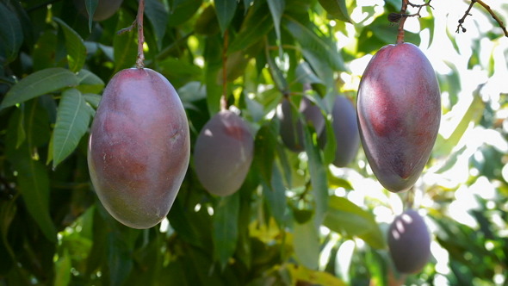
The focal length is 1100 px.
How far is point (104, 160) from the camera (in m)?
0.901
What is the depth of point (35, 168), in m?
1.299
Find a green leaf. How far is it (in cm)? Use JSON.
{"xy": [31, 176], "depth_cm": 129.8}
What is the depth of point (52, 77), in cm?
113.7
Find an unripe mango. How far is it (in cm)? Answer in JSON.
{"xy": [138, 147], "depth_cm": 89.8}
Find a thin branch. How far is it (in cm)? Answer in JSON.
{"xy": [224, 71], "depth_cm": 135.6}
